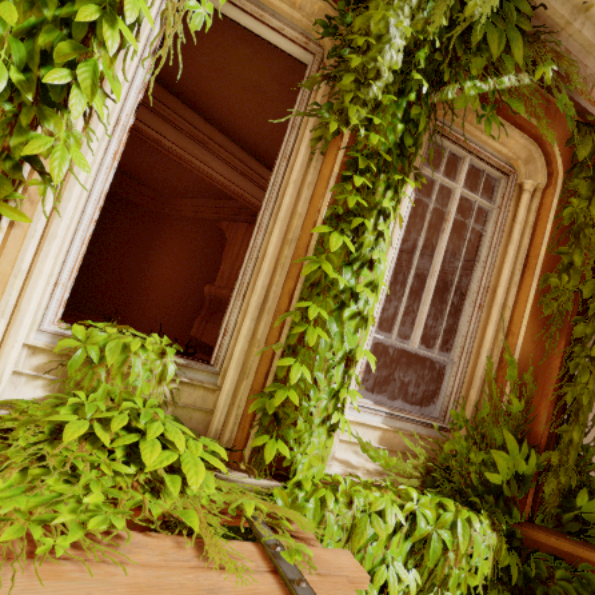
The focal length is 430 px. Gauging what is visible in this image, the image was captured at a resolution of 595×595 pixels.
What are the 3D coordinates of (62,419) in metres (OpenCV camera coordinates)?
(-1.28, 0.67, 2.46)

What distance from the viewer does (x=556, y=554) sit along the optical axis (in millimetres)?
3437

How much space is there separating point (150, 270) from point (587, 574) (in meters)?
11.4

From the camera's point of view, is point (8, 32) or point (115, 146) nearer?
point (8, 32)

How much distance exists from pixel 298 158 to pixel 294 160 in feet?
0.29

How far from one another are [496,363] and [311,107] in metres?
2.76

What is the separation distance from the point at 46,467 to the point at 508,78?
4525 mm

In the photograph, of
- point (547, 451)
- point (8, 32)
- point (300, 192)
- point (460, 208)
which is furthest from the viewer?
point (460, 208)

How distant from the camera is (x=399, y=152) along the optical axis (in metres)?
3.25

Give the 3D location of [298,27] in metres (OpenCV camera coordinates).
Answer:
(0.02, -2.08, 3.37)

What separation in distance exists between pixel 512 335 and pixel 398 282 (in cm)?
653

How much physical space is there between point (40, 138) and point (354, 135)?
199 centimetres

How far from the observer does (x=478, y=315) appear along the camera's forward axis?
3.96m

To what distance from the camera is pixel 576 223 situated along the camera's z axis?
3.87m

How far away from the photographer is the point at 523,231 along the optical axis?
13.2ft

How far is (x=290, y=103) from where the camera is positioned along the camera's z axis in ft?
18.4

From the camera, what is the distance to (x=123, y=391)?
9.33ft

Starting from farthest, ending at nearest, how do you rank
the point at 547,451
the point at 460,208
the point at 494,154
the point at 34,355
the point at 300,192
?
1. the point at 460,208
2. the point at 494,154
3. the point at 547,451
4. the point at 300,192
5. the point at 34,355

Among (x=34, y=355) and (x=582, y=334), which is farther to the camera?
(x=582, y=334)

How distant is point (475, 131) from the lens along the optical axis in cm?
386

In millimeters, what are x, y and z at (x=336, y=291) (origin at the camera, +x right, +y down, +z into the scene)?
(288, -40, 2971)

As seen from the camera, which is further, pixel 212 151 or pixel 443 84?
pixel 212 151

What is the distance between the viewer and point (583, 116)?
4.00 meters
